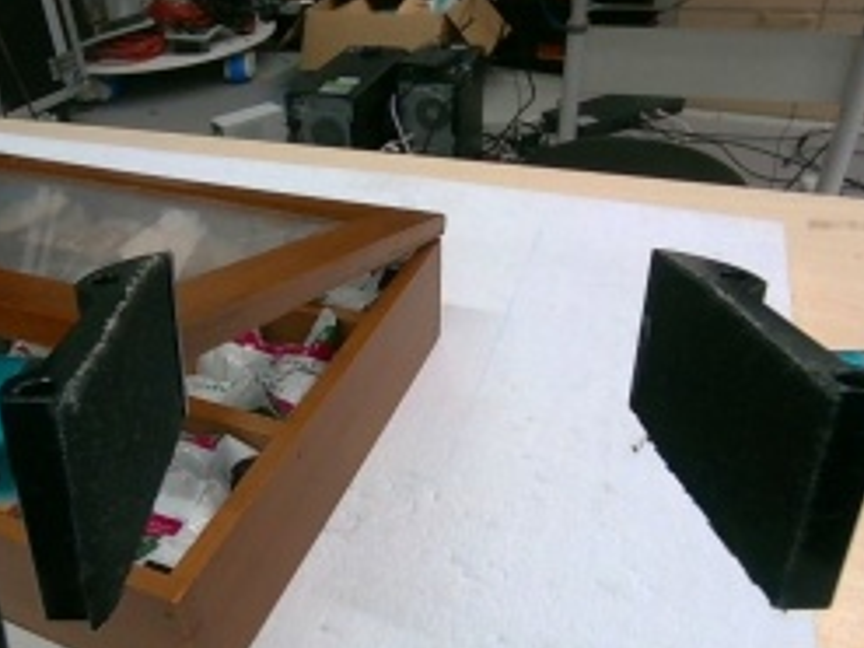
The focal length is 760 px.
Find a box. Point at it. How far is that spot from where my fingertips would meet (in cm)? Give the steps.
Where the fingertips would meet: at (409, 390), depth ~ 11.2 cm
Box: at (358, 19), depth ~ 248.5 cm
Forward = object depth - fingertip depth = 248.5 - 11.2 = 237.3 cm
Right of the fingertips ~ 2.1 cm
Down from the fingertips ~ -107.4 cm
Total distance = sqrt(forward**2 + right**2 + down**2) = sqrt(237.3**2 + 2.1**2 + (-107.4)**2) = 260.5 cm
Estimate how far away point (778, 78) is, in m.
1.612
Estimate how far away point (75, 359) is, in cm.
8.2
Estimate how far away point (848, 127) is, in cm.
155.2
